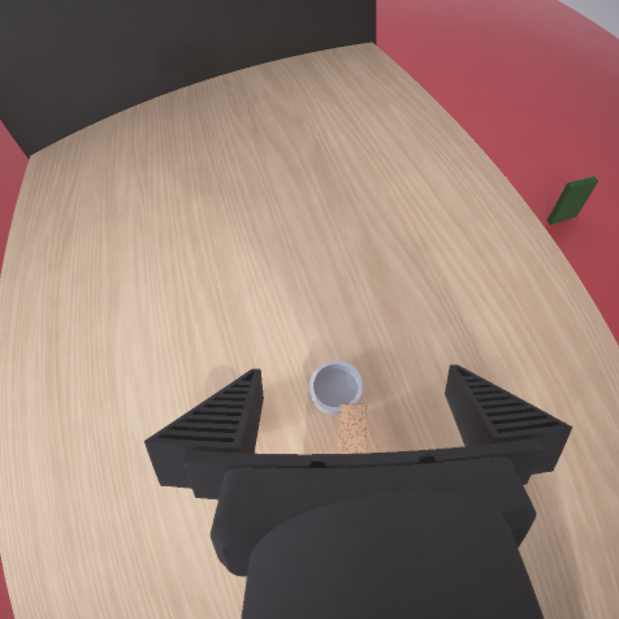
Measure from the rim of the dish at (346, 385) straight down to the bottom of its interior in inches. 0.8 inches.
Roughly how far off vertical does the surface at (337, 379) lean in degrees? 90 degrees.
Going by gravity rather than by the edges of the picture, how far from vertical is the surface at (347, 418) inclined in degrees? 90 degrees.
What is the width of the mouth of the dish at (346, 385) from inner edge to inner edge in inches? 2.1 inches.
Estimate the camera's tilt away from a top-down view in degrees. 28 degrees.
